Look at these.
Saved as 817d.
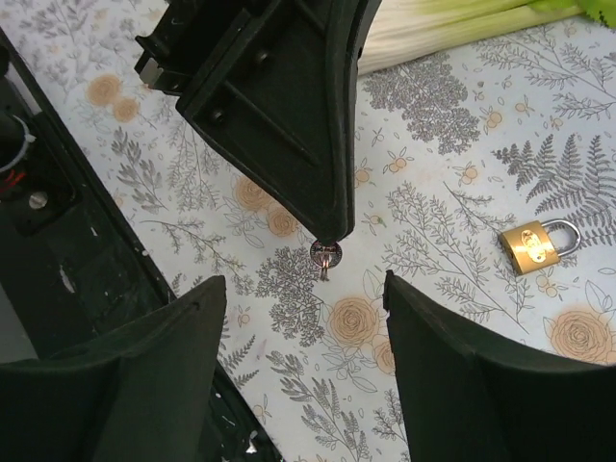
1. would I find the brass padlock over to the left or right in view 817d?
Right.
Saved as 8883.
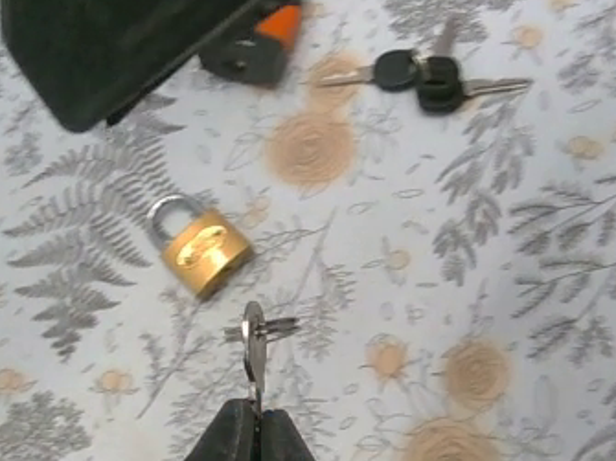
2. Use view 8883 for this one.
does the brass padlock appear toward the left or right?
Left.
